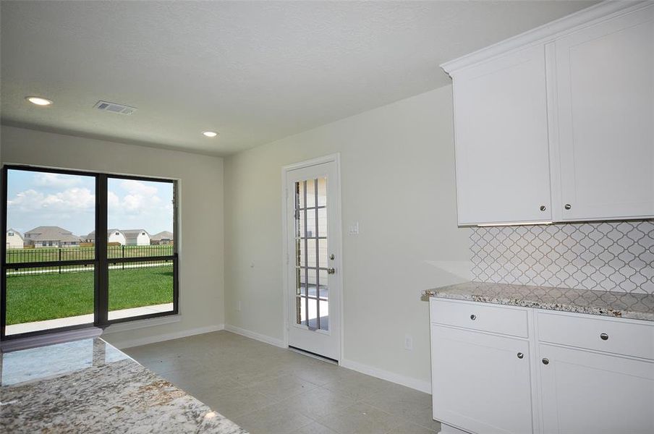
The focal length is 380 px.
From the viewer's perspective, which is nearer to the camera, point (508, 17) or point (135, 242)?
point (508, 17)

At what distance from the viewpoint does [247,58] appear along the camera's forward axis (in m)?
2.53

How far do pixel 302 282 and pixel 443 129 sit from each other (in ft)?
7.59

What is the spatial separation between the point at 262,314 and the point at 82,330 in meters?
1.99

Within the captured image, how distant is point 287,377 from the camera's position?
11.7 ft

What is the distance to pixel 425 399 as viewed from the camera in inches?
117

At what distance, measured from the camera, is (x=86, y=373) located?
104cm

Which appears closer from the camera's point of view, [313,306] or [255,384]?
[255,384]

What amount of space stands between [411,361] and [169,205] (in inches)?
149

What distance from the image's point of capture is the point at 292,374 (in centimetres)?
363

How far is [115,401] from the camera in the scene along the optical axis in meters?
0.86

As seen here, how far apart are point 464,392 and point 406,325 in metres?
1.01

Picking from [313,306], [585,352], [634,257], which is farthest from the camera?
[313,306]

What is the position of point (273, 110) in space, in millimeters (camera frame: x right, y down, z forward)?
(-510, -1011, 3586)

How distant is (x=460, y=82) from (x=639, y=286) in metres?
1.66

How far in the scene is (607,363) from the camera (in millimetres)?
1789

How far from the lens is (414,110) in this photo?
329 cm

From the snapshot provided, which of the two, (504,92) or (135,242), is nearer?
(504,92)

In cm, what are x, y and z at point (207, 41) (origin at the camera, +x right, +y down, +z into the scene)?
(-73, -107, 230)

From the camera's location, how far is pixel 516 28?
88.0 inches

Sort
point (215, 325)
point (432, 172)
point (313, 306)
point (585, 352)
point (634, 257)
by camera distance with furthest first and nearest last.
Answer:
point (215, 325) → point (313, 306) → point (432, 172) → point (634, 257) → point (585, 352)

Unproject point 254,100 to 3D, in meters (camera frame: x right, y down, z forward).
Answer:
(-0.64, -1.02, 3.33)

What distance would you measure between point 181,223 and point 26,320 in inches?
77.0
